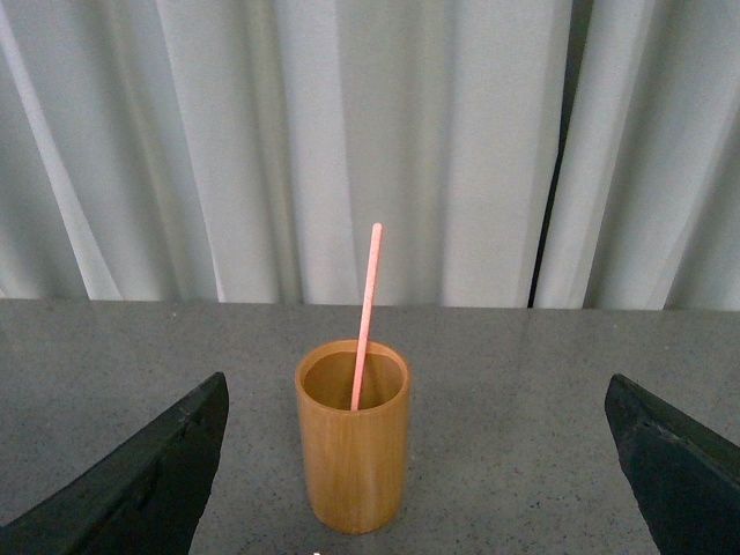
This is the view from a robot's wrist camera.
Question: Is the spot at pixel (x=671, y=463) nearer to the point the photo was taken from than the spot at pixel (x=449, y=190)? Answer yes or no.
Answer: yes

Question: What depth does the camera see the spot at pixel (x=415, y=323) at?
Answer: 0.616 meters

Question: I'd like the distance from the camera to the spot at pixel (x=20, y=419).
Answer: 0.472 meters

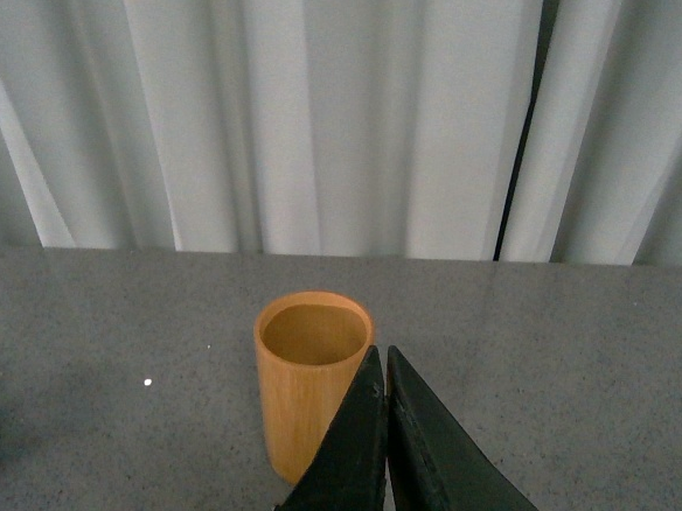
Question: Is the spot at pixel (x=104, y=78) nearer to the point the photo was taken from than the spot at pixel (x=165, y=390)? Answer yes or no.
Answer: no

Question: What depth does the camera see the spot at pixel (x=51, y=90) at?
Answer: 0.532 meters

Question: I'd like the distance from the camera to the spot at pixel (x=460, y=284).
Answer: 0.590 meters

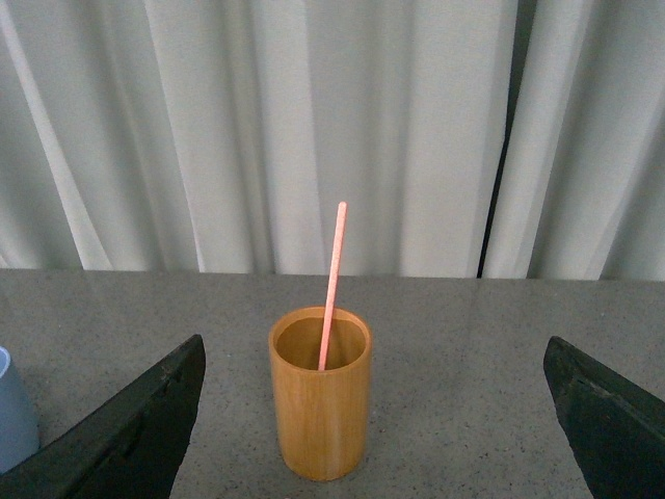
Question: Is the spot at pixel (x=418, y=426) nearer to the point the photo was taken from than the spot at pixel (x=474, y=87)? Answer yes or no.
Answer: yes

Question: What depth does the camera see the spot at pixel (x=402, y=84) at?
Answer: 0.528 meters

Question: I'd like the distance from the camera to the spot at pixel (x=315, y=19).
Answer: 0.458 meters

